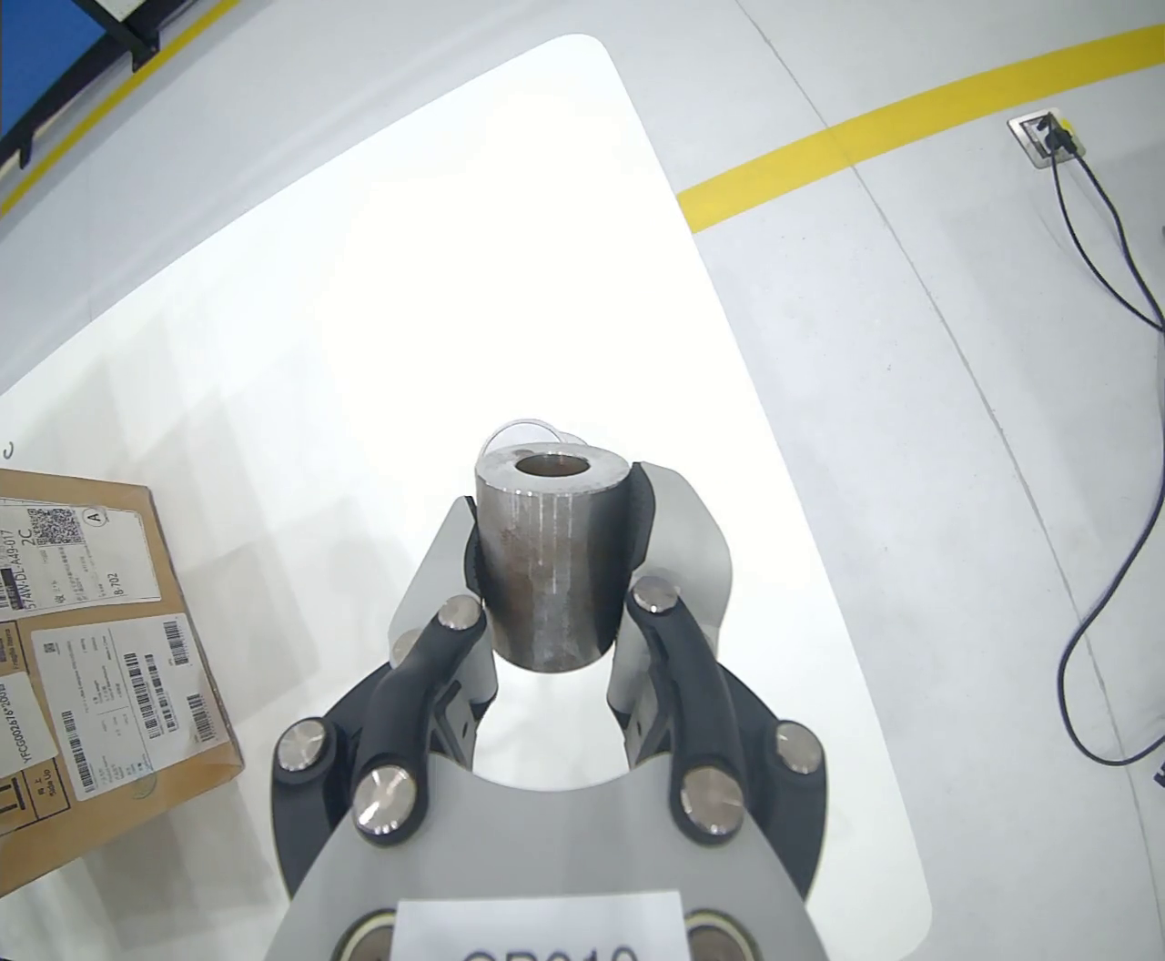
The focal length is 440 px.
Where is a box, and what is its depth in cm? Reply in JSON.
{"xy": [115, 725], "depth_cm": 25.0}
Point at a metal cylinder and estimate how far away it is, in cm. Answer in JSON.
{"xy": [552, 505], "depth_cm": 9.2}
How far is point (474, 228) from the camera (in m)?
0.287
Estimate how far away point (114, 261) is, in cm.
130.6
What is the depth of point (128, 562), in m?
0.290
